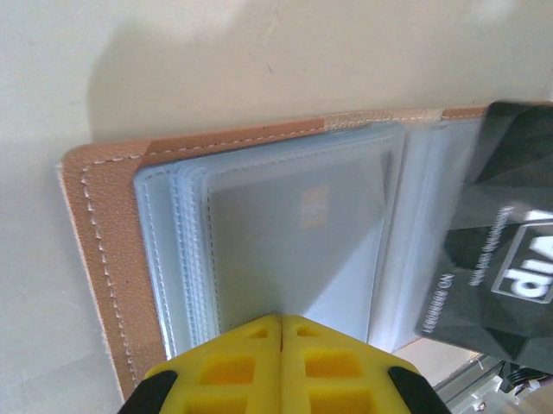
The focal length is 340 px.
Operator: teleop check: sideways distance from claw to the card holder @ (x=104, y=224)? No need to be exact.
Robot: Roughly 3 cm left for the card holder @ (x=104, y=224).
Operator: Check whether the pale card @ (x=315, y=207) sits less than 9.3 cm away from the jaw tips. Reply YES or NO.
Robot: YES
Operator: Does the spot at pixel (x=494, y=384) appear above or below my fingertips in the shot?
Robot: The spot at pixel (x=494, y=384) appears below the fingertips in the shot.
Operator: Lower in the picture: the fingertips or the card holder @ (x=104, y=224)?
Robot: The fingertips are lower in the picture.
